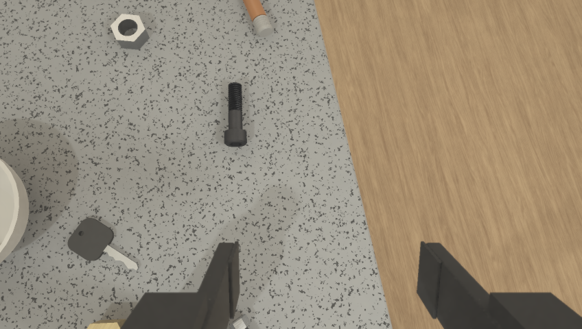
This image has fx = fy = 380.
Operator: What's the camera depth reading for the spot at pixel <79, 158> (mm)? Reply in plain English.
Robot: Around 309 millimetres.
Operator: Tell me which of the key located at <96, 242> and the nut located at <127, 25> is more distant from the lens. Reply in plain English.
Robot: The farther one is the nut.
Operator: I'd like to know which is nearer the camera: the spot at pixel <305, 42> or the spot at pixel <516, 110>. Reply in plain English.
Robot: The spot at pixel <305, 42> sits closer.
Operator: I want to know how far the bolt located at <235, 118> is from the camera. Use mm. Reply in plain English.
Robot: It's roughly 311 millimetres from the lens.
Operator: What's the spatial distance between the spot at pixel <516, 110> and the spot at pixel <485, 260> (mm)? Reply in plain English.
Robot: Just about 559 millimetres.
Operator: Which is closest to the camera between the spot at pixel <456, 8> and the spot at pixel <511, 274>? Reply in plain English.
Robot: I'd say the spot at pixel <511, 274>.
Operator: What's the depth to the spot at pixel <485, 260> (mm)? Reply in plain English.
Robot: Maybe 1230 millimetres.
